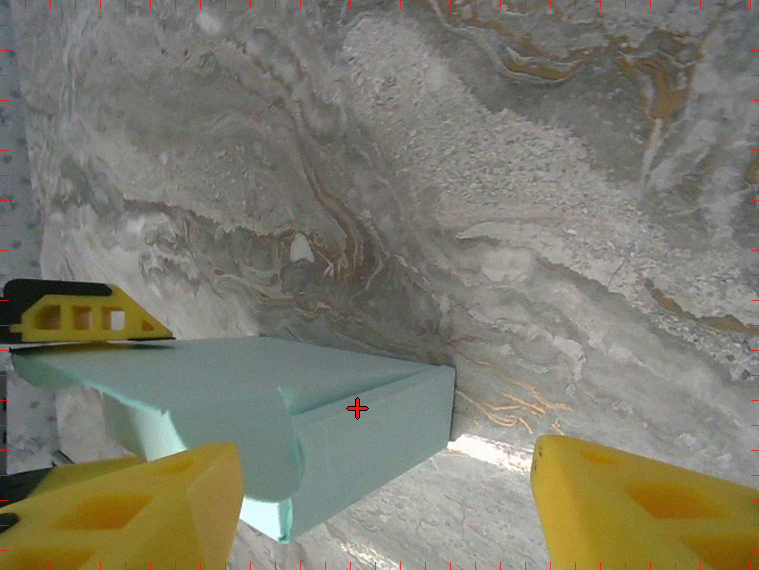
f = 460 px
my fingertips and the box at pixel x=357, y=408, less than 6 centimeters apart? No.
